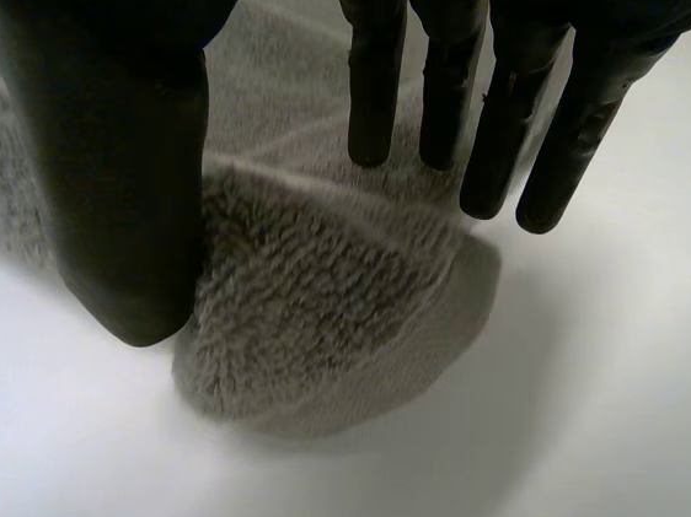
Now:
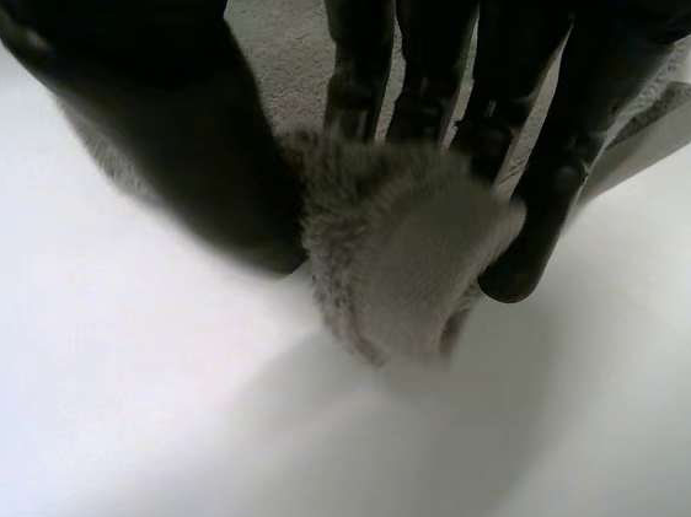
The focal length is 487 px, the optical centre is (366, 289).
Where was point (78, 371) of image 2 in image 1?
out of view
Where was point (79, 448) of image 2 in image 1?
out of view
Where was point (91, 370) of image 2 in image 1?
out of view
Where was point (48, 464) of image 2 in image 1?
out of view
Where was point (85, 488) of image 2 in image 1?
out of view
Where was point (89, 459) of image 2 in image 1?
out of view
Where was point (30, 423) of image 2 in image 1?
out of view
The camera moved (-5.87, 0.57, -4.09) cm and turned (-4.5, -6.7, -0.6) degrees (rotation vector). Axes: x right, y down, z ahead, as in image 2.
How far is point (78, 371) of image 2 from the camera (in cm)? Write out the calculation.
Same point in image 1: out of view, so can't triangulate
Depth by eye ≈ 16.8 cm
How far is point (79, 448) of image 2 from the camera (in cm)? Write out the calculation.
Same point in image 1: out of view, so can't triangulate
Depth by eye ≈ 15.8 cm
